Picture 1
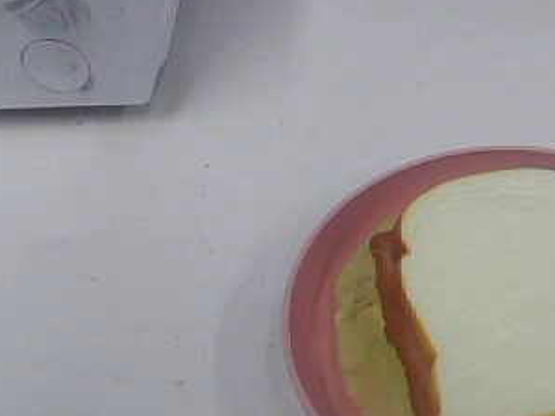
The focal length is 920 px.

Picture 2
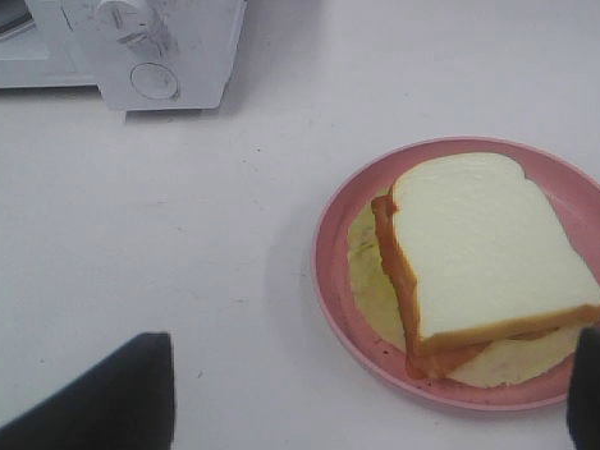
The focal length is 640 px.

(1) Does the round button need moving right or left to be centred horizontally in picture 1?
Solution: Right
